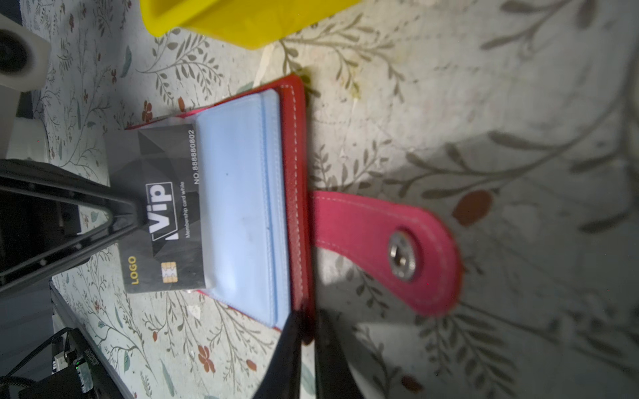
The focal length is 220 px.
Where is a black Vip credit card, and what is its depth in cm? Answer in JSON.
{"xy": [154, 171], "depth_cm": 11.5}
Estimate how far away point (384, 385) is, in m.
0.08
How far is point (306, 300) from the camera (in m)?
0.09
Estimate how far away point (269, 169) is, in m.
0.09
